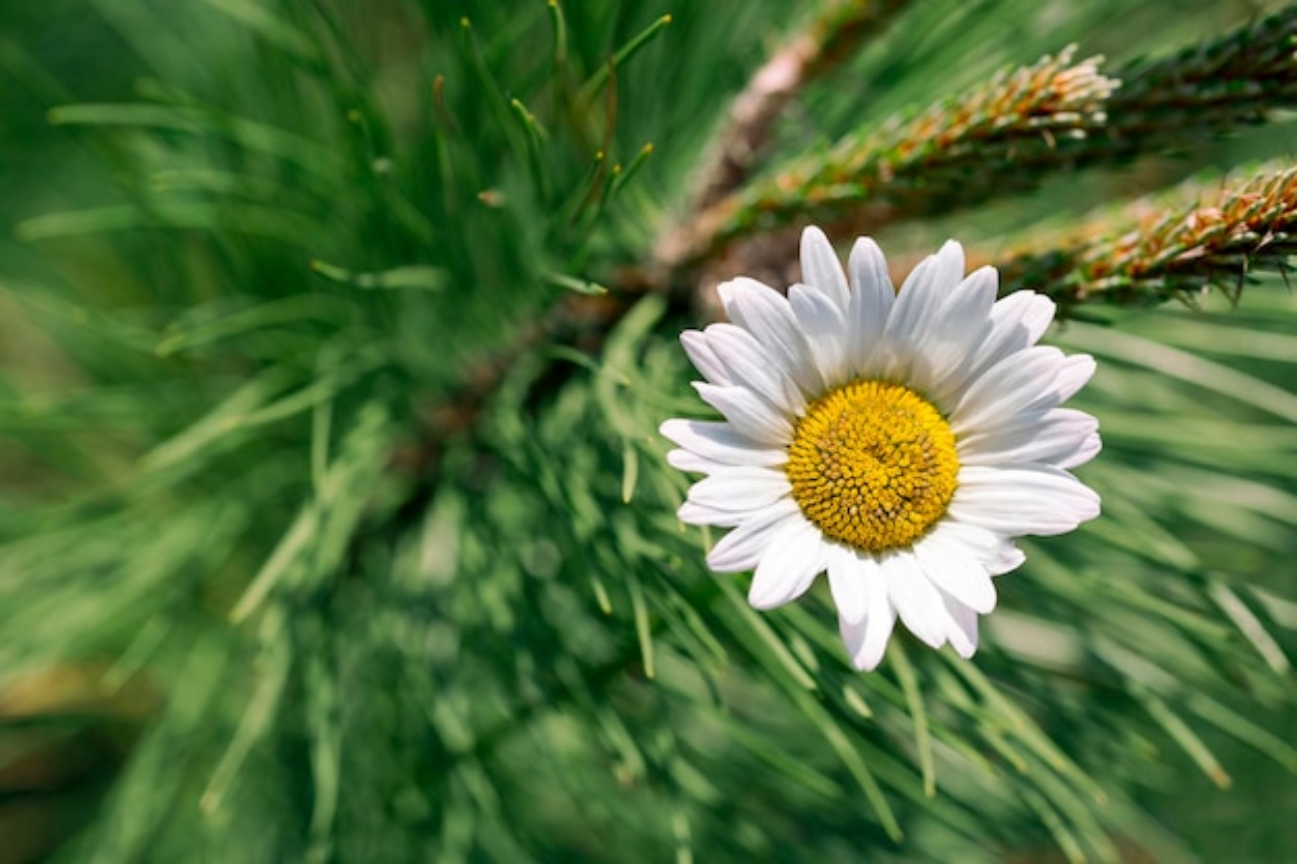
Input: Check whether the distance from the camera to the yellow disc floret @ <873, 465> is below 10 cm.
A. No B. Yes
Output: A
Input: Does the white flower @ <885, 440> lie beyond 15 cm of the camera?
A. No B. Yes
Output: B
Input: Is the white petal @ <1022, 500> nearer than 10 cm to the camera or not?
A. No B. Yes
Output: A
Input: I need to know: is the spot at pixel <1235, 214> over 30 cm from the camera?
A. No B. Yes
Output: A
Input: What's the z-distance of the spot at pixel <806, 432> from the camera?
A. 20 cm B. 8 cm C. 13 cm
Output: A
